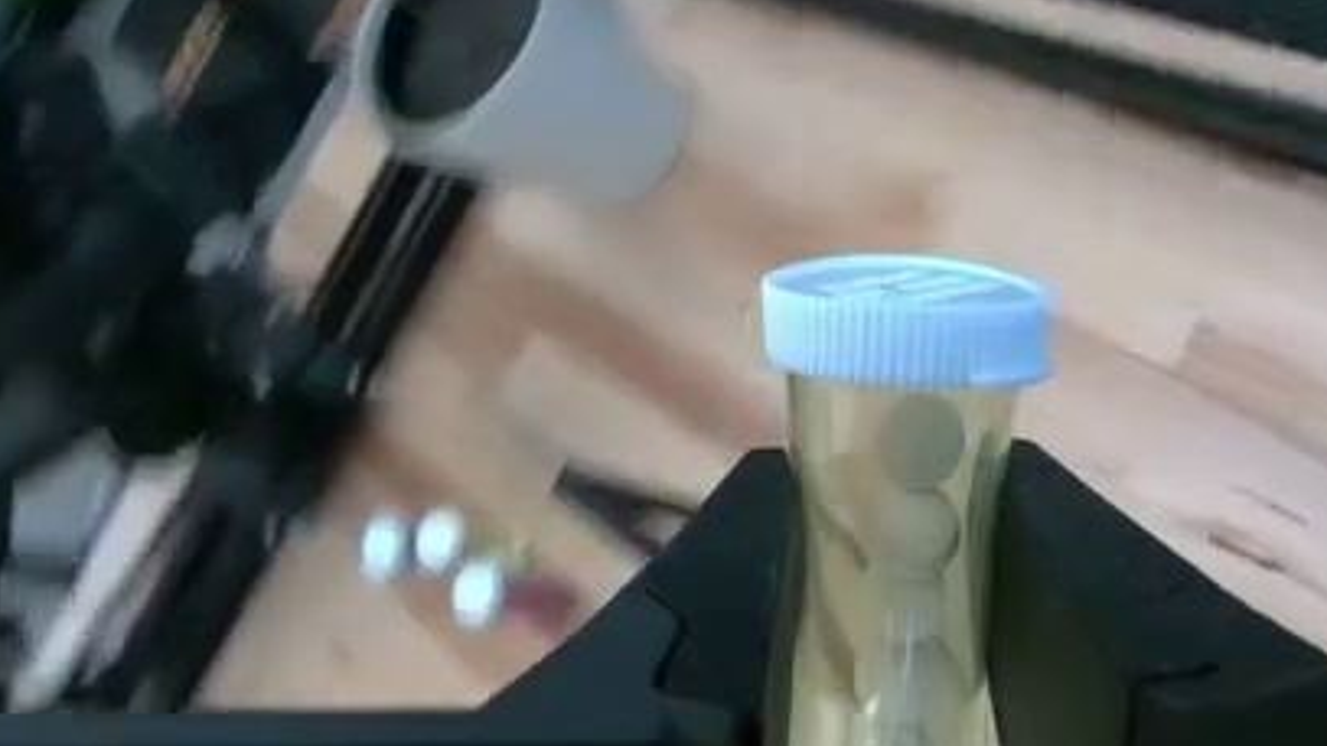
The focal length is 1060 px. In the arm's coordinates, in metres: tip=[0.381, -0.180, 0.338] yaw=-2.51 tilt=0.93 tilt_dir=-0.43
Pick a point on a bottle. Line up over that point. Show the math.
Bottle: pixel (904, 552)
Where the gripper would land: (859, 493)
Gap right in the image ≈ 0.011 m
Gap up in the image ≈ -0.009 m
Image right, in the arm's axes = (cos(yaw), sin(yaw)) = (cos(-2.51), sin(-2.51)) = (-0.807, -0.590)
Image up, in the arm's axes = (-sin(yaw), cos(yaw)) = (0.590, -0.807)
Move = gap right · image right + gap up · image up = 0.011 · (-0.807, -0.590) + (-0.009) · (0.590, -0.807) = (-0.014, 0.001) m
Goal = tip + move = (0.381, -0.180) + (-0.014, 0.001) = (0.367, -0.179) m
Distance to move = √((-0.014)² + 0.001²) = 0.014 m
Lined up to begin with (within 0.02 m)? 0.014 < 0.02, so yes
